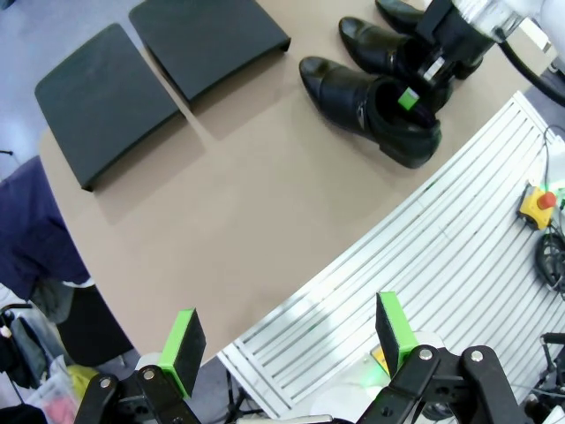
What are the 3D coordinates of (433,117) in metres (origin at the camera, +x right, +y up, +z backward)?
(0.227, 0.153, -0.441)

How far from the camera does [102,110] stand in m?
0.466

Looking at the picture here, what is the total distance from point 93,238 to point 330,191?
1.407 feet

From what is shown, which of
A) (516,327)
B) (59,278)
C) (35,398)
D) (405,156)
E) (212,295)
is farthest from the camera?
(35,398)

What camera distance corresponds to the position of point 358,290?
0.623m

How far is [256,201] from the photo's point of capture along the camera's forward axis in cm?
51.9

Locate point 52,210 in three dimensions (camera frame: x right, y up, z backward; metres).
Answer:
(-0.727, 0.020, -0.818)

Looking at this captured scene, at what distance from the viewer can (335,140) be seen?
0.540m

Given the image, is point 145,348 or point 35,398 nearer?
point 145,348

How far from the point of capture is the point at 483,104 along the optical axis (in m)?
0.558

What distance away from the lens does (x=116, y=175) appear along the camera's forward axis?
532 mm

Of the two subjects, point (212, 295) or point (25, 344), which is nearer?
point (212, 295)

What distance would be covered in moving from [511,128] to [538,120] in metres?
0.135

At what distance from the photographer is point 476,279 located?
2.036 ft

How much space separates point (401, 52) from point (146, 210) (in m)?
0.518

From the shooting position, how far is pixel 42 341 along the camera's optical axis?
1193 millimetres

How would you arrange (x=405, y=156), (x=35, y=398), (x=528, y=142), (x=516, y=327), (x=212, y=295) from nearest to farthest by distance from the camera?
(x=405, y=156)
(x=212, y=295)
(x=516, y=327)
(x=528, y=142)
(x=35, y=398)

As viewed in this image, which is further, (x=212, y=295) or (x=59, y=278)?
(x=59, y=278)

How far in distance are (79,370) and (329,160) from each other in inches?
56.20

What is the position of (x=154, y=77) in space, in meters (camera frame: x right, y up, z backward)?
(-0.223, 0.237, -0.479)

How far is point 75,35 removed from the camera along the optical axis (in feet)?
5.784

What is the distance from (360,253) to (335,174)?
7.64 inches

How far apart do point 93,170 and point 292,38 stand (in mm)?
457
